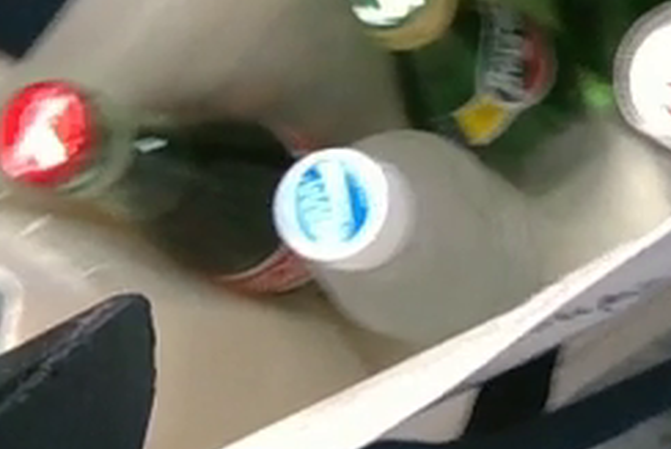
Reading this image like a line of Arabic text, which would you reach first, the red cap @ (48, 130) or the dark bottle @ (196, 185)? -> The dark bottle
Seen from the camera, is the motion left or right when the hand shifts sideways from where the dark bottle @ (196, 185) is to where the red cap @ (48, 130) is? -> Left
